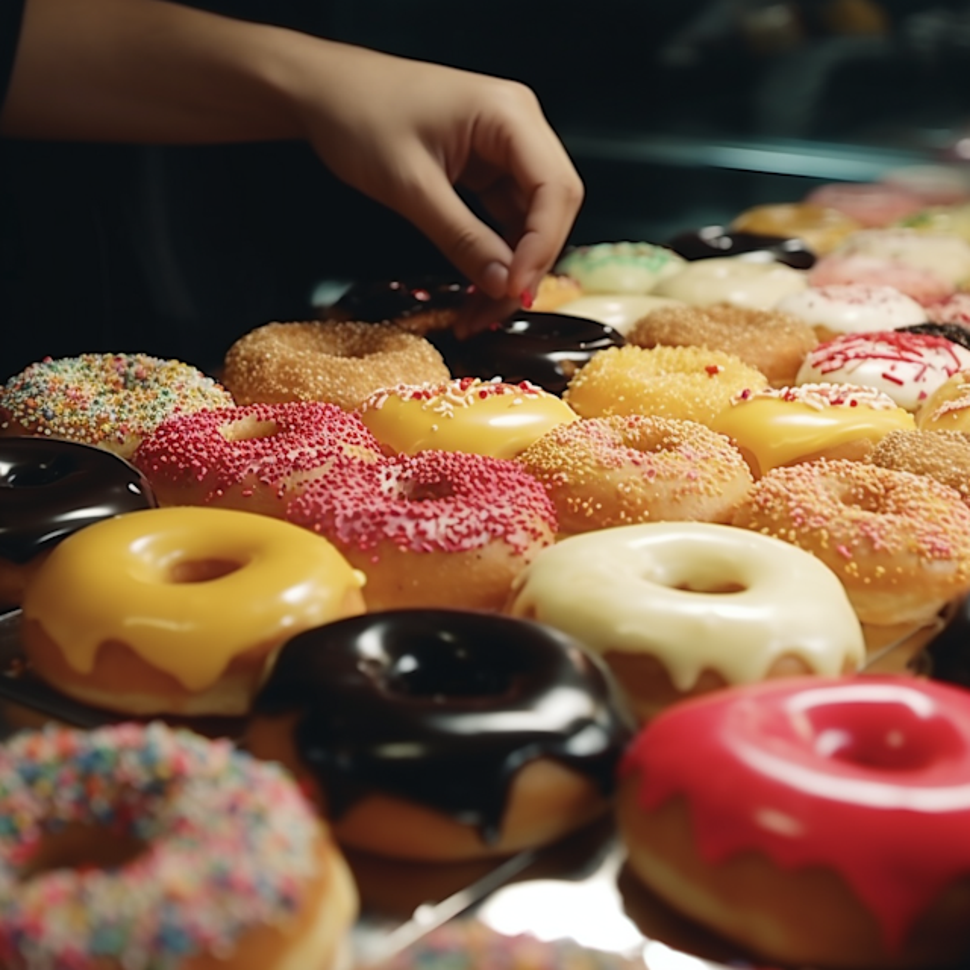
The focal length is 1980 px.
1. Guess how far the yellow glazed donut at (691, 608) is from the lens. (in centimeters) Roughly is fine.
55 cm
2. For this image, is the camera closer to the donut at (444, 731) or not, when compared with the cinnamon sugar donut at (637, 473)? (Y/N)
Y
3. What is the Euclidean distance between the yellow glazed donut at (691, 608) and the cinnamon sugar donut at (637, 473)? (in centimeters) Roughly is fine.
13 cm
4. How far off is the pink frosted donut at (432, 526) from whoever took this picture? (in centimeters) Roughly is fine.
61 cm
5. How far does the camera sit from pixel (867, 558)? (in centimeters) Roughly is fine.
62 cm
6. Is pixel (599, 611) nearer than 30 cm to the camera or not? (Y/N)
N
